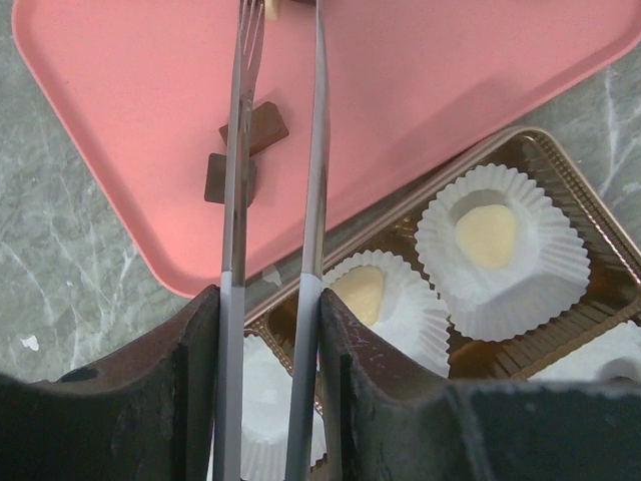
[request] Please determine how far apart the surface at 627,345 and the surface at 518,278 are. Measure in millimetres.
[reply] My estimate is 60 mm.
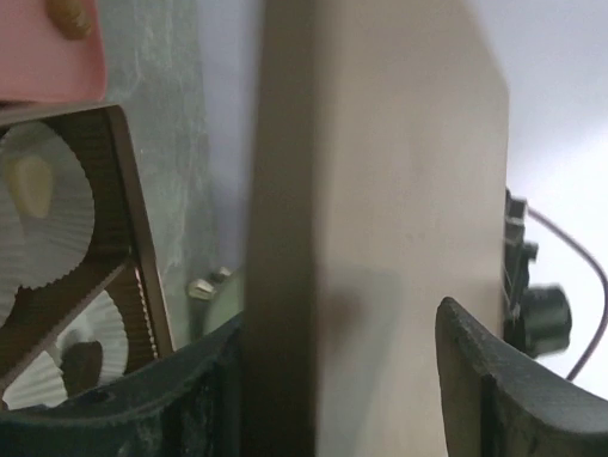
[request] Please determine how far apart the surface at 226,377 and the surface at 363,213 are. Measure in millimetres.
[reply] My estimate is 56 mm.
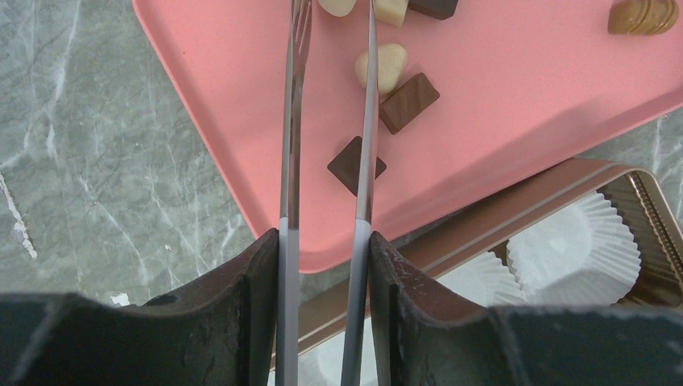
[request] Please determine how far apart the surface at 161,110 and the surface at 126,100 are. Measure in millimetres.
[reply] My estimate is 23 mm.
